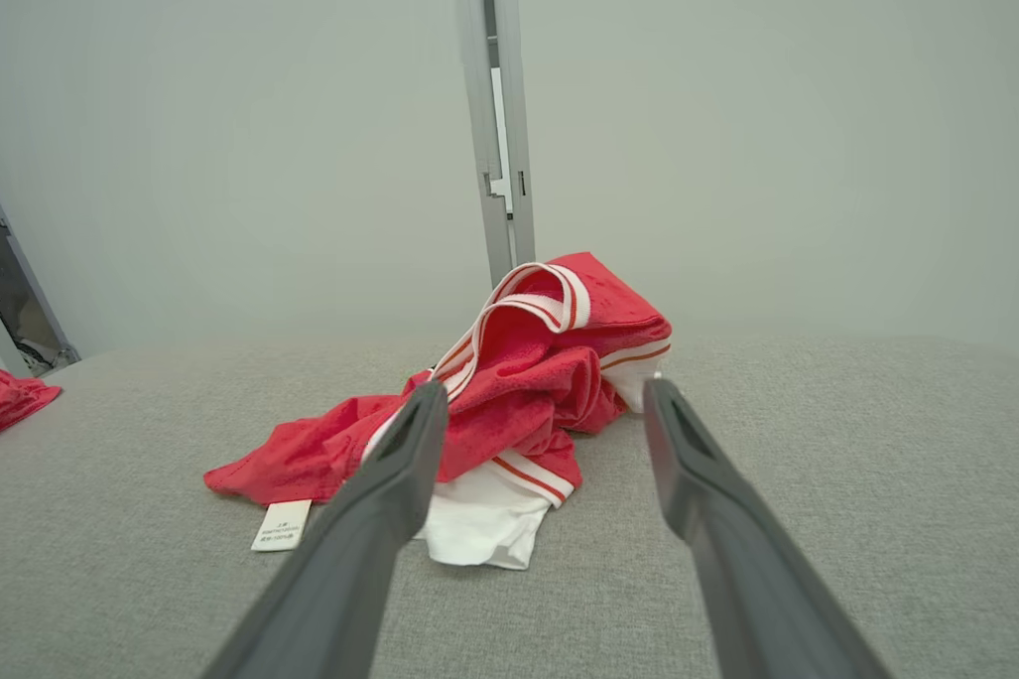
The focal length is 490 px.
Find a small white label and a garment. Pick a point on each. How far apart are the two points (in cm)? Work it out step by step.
Small white label: pixel (282, 527), depth: about 28.7 cm
Garment: pixel (551, 363), depth: about 26.2 cm
Gap across the image: about 18.5 cm
Depth gap = 28.7 - 26.2 = 2.5 cm
Distance = sqrt(gap across the image^2 + depth gap^2) = sqrt(18.5^2 + 2.5^2) = 18.7 cm
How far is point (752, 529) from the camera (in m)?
0.071
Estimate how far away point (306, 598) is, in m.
0.060
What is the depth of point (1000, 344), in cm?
73.4
